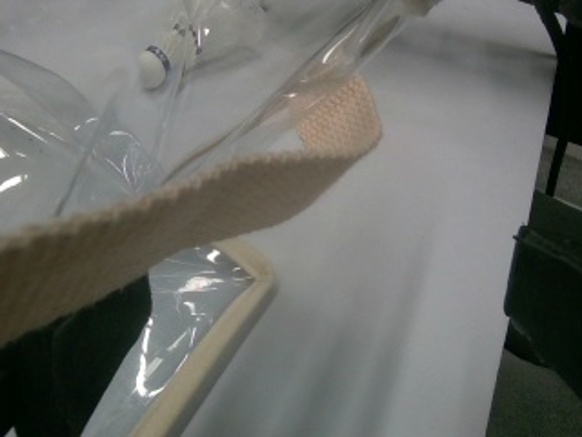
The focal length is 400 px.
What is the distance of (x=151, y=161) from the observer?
23.6 cm

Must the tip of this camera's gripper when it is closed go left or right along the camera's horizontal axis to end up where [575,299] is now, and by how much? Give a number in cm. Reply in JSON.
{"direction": "right", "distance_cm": 4.4}

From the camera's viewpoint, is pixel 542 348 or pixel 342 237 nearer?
pixel 542 348

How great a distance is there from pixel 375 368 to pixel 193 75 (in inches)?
9.64

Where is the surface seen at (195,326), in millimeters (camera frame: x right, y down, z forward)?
(-40, 46, 166)

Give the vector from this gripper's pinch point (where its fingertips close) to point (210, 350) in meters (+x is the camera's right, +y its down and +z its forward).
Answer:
(-0.040, 0.044, 0.041)

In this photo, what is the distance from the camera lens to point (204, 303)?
0.173m

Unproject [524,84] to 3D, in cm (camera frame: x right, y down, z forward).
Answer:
(21.3, -12.2, 36.1)

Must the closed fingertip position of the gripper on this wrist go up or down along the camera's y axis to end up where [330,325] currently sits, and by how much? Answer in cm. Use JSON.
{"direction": "down", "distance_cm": 4.1}

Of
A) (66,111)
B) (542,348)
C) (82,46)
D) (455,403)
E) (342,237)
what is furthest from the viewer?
(82,46)

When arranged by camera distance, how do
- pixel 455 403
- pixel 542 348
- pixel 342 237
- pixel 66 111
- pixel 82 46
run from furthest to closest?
pixel 82 46 → pixel 66 111 → pixel 342 237 → pixel 455 403 → pixel 542 348

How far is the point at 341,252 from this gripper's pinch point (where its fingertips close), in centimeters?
9.8

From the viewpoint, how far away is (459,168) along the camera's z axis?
10.59 inches

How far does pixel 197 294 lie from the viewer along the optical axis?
0.574 feet

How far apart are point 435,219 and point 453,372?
9.1 cm

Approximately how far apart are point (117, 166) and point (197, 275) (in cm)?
9.5

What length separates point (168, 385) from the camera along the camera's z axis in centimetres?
14.3

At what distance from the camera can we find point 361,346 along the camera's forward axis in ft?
0.579

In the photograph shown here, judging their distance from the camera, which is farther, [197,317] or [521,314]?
[197,317]

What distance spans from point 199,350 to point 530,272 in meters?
0.119

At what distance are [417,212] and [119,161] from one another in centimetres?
18.0

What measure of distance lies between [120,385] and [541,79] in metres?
0.422

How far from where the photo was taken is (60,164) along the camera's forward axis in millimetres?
222

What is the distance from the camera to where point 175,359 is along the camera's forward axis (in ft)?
0.511

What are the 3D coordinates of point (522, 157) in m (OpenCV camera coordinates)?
(0.168, -0.044, 0.287)

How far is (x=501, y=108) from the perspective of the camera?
12.92 inches

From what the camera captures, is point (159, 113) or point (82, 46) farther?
point (82, 46)
